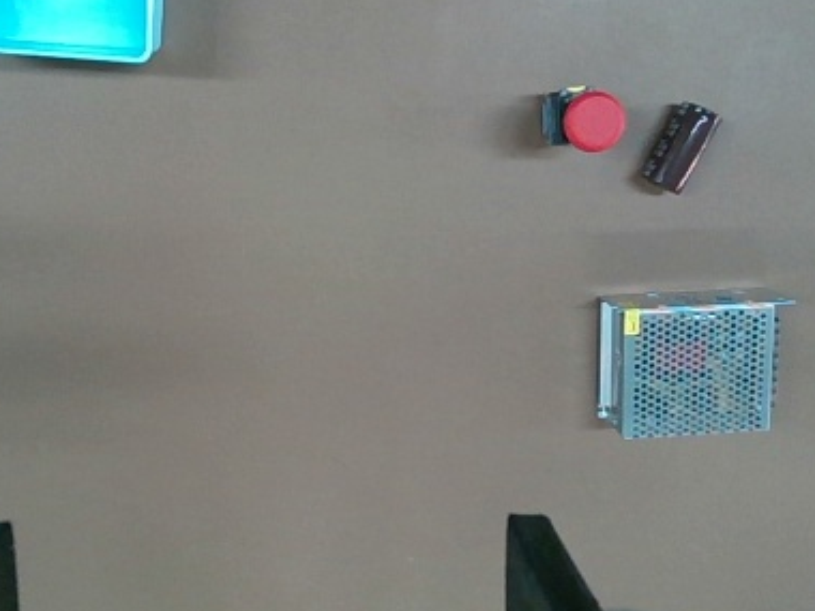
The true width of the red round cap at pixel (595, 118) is 4 centimetres.
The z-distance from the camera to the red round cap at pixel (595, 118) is 52 centimetres.
